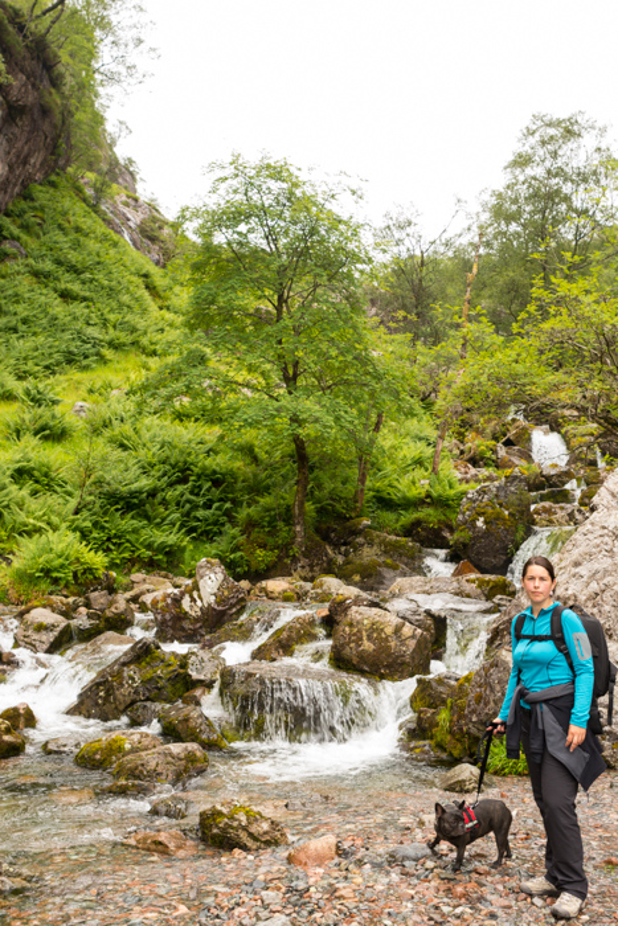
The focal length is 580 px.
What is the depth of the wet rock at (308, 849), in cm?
412.9
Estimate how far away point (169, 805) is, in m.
5.29
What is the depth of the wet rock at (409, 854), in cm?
401.4
